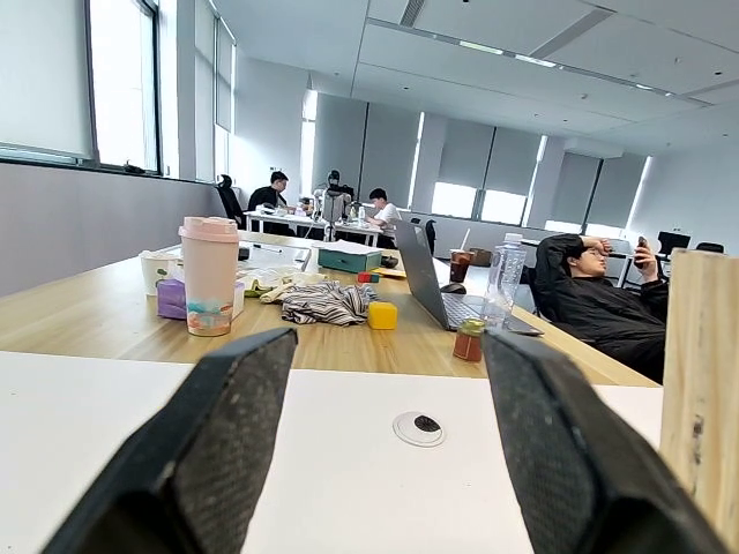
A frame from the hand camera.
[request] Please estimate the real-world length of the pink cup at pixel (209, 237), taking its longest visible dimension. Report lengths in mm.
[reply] 175 mm
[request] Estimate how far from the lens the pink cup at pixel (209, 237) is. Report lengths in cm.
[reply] 49.8 cm
